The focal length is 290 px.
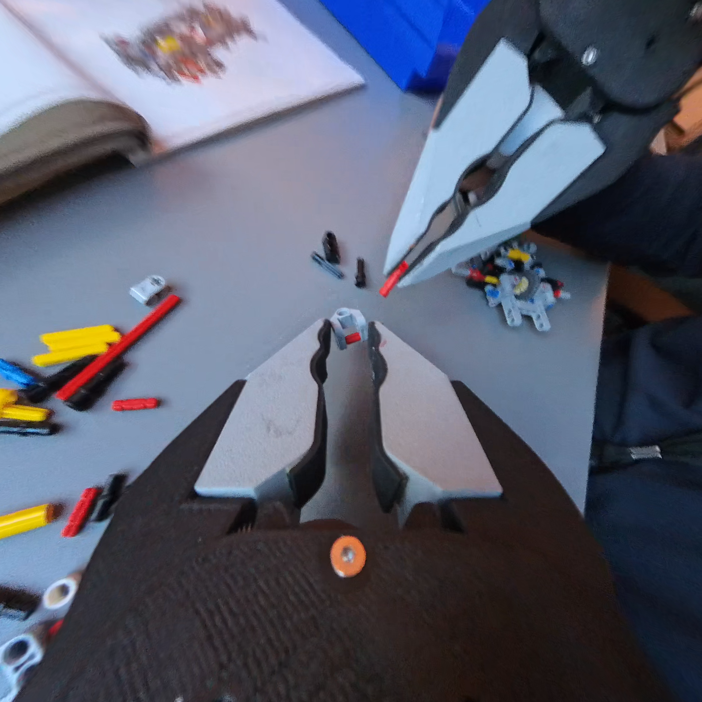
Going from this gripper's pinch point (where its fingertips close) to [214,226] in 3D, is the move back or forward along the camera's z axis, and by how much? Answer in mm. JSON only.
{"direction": "forward", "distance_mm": 27}

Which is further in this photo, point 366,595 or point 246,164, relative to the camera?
point 246,164

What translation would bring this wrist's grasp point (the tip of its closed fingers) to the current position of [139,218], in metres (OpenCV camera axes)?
(-0.117, -0.059, 0.011)

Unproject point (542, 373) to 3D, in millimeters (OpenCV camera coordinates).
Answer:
(159, 19, 245)

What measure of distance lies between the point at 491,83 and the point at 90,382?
0.207 metres

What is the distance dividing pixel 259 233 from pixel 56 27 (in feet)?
0.587

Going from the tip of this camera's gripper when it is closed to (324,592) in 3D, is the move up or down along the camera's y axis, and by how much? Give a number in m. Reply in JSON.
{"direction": "down", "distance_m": 0.052}

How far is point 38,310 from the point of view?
129 millimetres

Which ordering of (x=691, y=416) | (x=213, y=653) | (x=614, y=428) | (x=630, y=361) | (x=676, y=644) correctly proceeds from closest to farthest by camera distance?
(x=213, y=653), (x=676, y=644), (x=691, y=416), (x=614, y=428), (x=630, y=361)

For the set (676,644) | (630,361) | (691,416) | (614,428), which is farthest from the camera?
(630,361)

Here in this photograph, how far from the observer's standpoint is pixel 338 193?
23.5cm

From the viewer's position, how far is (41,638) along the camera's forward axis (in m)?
0.091

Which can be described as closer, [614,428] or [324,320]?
[324,320]

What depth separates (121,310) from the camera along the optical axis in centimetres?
14.1

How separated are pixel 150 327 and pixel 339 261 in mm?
122

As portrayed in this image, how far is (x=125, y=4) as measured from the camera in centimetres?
21.9

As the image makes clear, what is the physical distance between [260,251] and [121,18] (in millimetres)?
208

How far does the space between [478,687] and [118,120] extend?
0.795 ft

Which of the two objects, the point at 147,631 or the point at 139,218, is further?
the point at 139,218

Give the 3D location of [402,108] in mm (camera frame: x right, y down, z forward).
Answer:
(59, -275, 334)

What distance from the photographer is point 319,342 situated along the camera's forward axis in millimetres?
113

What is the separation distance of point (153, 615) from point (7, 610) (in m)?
0.100

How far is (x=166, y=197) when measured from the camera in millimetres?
174

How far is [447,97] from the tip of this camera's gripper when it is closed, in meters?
0.104

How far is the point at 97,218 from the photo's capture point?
154 mm

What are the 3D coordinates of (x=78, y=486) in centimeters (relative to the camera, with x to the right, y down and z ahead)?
(-10.3, 5.1, 11.2)

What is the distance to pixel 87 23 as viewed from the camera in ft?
0.646
